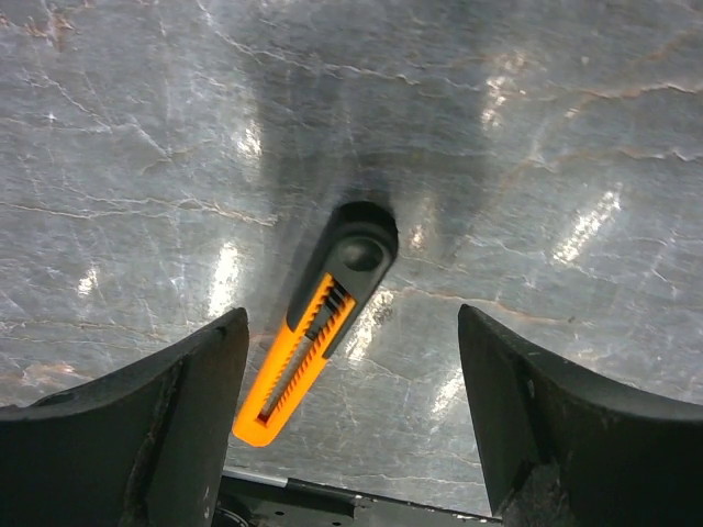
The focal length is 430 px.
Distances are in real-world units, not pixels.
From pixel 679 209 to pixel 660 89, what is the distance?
0.04 m

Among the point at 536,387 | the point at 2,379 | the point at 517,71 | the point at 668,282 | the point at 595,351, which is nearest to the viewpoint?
the point at 536,387

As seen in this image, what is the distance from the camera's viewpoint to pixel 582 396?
0.243 ft

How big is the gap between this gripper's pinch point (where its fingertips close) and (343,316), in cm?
1.0

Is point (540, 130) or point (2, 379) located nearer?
point (540, 130)

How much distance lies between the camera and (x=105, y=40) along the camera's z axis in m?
0.12

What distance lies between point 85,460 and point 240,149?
100mm

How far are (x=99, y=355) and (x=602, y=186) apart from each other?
0.22m

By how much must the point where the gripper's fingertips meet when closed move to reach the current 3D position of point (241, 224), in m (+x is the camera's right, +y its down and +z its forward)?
(-0.040, -0.034, 0.005)

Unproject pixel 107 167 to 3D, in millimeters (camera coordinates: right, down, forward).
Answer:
(-83, -32, 142)

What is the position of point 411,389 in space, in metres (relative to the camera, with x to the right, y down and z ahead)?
(0.026, 0.061, 0.211)

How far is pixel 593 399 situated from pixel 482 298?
0.329 ft

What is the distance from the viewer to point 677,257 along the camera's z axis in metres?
0.16

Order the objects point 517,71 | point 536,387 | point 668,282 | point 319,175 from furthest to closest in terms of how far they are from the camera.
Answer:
point 668,282
point 319,175
point 517,71
point 536,387

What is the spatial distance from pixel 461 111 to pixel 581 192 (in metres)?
0.05

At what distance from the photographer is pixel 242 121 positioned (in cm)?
13.1

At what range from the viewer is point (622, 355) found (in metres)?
0.19

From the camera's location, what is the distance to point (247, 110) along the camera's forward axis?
129 mm

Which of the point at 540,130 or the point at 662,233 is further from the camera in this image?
the point at 662,233

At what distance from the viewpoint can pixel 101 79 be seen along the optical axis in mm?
124

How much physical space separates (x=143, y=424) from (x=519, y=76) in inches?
4.90

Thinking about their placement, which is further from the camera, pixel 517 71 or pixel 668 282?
pixel 668 282

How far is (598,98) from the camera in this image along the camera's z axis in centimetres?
12.3

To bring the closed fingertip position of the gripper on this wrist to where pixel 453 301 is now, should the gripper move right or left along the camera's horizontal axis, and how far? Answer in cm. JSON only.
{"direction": "right", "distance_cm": 4.0}

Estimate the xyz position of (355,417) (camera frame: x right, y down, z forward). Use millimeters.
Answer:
(-2, 81, 228)

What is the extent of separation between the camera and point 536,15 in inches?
4.36

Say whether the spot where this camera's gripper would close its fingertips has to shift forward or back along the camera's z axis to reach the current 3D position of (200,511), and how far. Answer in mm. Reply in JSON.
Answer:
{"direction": "back", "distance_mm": 46}
